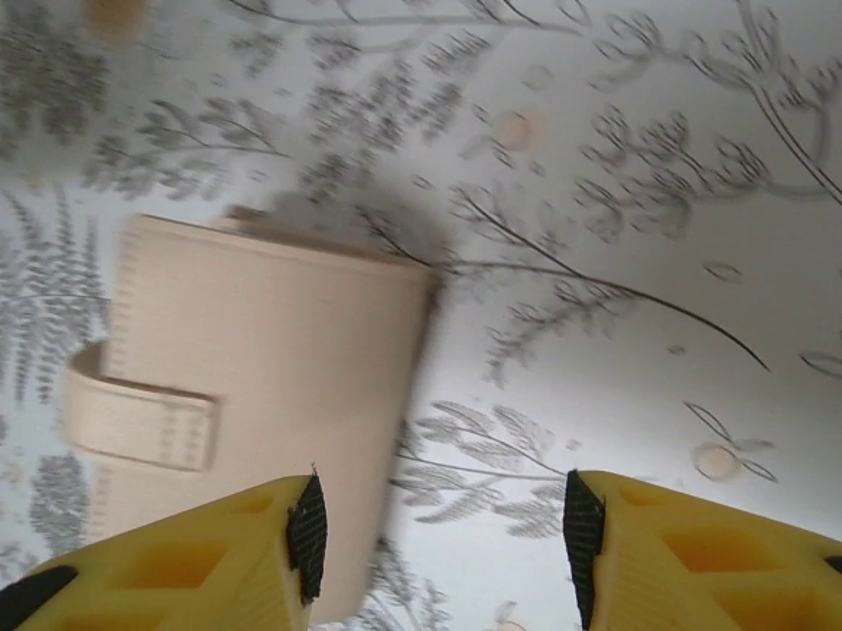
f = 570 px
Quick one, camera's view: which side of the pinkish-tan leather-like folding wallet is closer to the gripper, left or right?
right

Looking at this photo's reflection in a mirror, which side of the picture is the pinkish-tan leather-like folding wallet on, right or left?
right

